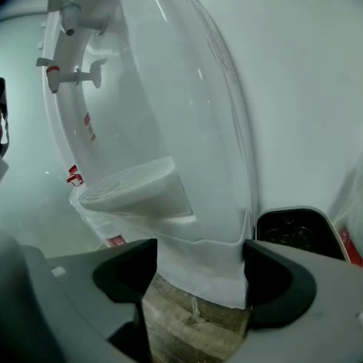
Q1. Depth to pixel <250, 120>, please. I need it in inches. Roughly is fine.
A1. 8

Q2. Depth to pixel <295, 118>, please. I need it in inches. Roughly is fine.
A2. 6

Q3. Depth to pixel <244, 79>, please. I need it in inches. Roughly is fine.
A3. 7

Q4. Depth to pixel <256, 157>, please. I need it in inches. Roughly is fine.
A4. 10

Q5. Depth to pixel <285, 110>, please. I need it in inches. Roughly is fine.
A5. 6

Q6. Depth to pixel <295, 202>, please. I need it in inches. Roughly is fine.
A6. 9

Q7. Work out how far pixel <285, 205> is from the camera's viewpoint. I need it in inches. Roughly is fine.
A7. 10

Q8. How far are pixel <295, 118> and pixel <244, 79> from each other? I need it in inches. Roughly is fine.
A8. 6

